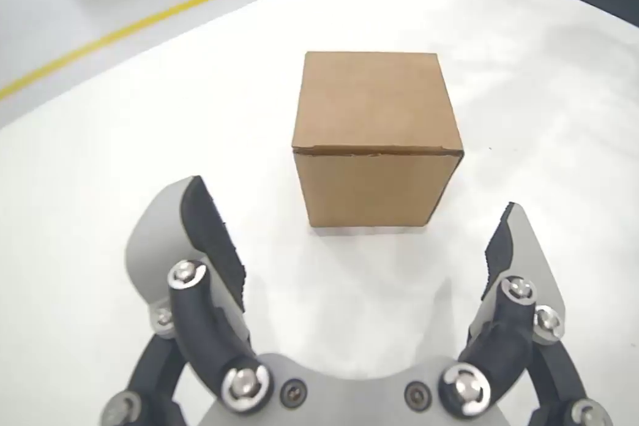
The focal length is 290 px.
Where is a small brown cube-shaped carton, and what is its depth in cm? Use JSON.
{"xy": [377, 145], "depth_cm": 13.9}
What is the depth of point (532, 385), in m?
0.156
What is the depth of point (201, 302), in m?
0.074
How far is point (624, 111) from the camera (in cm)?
27.5
